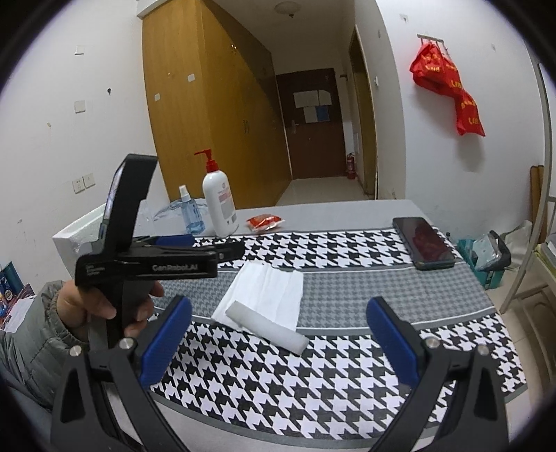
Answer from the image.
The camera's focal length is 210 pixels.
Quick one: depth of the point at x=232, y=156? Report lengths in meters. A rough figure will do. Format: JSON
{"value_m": 1.69}
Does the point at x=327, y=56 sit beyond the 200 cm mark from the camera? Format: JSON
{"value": true}
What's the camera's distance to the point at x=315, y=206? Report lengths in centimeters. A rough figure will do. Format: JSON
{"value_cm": 55}
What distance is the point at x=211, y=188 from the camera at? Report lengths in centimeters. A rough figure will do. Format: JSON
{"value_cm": 43}
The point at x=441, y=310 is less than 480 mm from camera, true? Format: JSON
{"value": true}
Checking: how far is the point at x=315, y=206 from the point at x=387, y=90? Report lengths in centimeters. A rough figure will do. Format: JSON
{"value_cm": 128}
